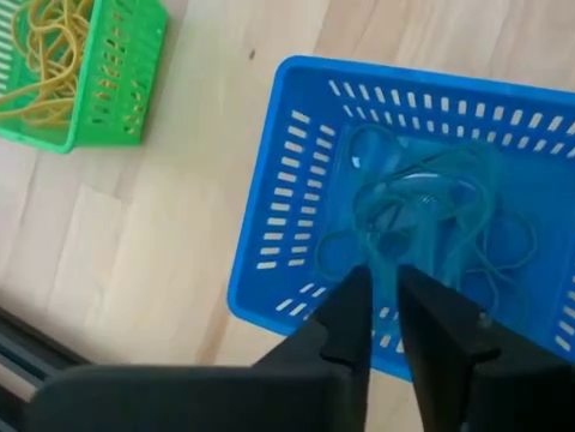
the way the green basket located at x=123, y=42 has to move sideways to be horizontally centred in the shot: right.
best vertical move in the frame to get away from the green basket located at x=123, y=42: down
